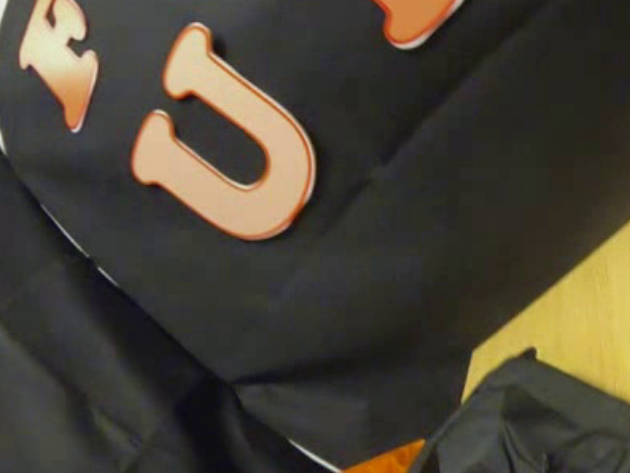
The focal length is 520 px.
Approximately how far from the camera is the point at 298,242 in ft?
2.787

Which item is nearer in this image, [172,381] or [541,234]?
[541,234]

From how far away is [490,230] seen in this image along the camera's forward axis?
0.709 metres

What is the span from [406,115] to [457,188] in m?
0.139

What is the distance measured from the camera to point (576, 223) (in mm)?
654

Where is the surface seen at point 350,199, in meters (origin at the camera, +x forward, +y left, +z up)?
(0.759, -0.053, 0.061)

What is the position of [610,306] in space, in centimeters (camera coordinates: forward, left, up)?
(54.5, -35.7, -10.3)

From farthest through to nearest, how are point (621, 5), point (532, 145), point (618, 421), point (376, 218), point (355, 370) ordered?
point (355, 370), point (376, 218), point (532, 145), point (621, 5), point (618, 421)

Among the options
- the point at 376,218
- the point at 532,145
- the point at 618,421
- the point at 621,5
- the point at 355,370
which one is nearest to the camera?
the point at 618,421

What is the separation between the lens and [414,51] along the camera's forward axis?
58.9cm

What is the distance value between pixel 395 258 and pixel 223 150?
0.336 meters

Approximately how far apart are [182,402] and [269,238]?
476mm

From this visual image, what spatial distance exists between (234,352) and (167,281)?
22.3cm

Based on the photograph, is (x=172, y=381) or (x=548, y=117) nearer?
(x=548, y=117)

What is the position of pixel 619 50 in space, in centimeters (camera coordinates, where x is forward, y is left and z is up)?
(49.7, -34.7, 26.6)

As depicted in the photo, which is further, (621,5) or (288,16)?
(288,16)

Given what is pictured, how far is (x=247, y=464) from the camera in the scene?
980 millimetres

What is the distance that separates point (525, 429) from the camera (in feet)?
1.427

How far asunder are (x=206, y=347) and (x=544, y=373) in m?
0.813

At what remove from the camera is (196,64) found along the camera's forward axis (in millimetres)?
716

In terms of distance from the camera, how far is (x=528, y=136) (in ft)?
1.980

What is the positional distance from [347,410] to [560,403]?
727 millimetres

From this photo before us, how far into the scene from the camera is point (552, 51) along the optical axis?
1.733 ft
